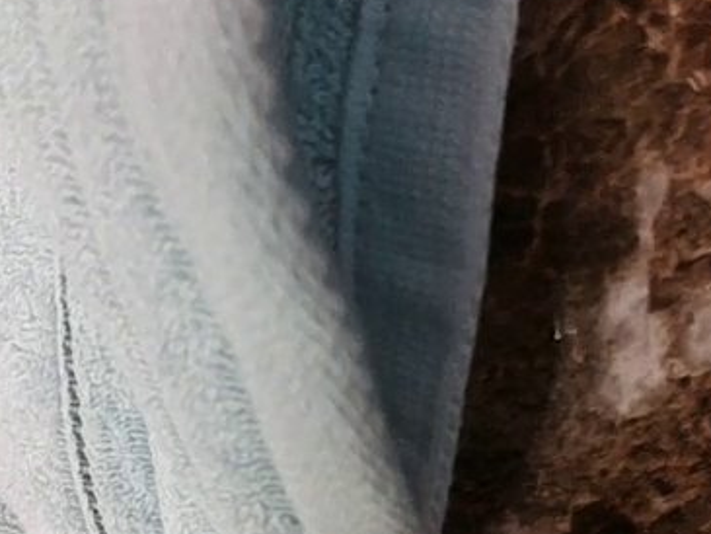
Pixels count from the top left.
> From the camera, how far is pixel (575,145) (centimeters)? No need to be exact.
6 cm
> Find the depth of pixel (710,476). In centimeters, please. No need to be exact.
6 cm
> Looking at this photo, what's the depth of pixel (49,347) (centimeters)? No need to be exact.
11 cm
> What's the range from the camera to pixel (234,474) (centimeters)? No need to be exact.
9 cm
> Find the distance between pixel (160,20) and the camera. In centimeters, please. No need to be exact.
7 cm
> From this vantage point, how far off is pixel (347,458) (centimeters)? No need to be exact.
7 cm
